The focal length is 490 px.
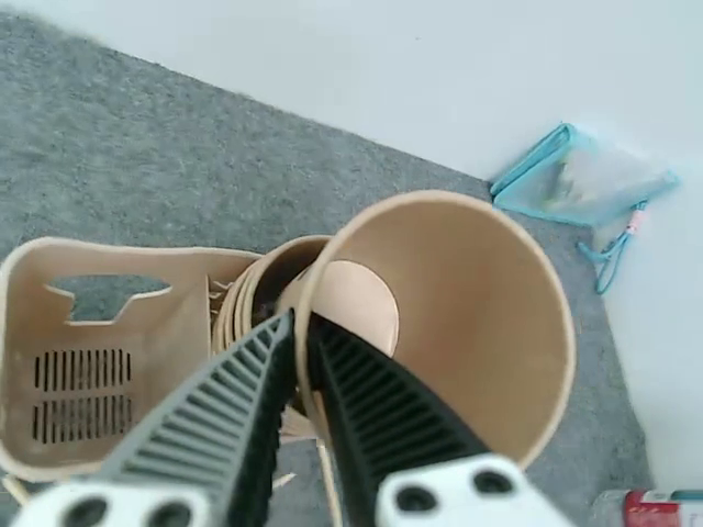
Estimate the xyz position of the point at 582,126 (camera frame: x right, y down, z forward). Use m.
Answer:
(0.257, -0.154, 0.551)

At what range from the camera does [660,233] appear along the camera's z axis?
0.68 m

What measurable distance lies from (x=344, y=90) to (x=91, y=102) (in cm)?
21.9

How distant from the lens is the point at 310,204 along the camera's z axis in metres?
0.47

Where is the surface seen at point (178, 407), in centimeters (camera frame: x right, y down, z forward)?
(-3.3, 2.7, 9.4)

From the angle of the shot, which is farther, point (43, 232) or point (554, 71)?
point (554, 71)

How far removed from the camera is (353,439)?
0.09 m

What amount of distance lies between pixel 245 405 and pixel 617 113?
22.47 inches

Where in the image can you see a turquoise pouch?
[571, 181]

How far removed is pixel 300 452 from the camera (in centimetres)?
36.3

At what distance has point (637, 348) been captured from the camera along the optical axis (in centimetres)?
66.9

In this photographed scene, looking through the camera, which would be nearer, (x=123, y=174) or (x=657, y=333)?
(x=123, y=174)

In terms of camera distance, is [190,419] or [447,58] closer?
[190,419]

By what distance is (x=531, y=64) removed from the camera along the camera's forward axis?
46.5cm

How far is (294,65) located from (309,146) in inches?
3.23

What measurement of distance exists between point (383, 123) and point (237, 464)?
1.565 ft

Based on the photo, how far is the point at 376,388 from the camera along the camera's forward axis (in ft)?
0.33

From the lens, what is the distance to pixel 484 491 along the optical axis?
77 mm
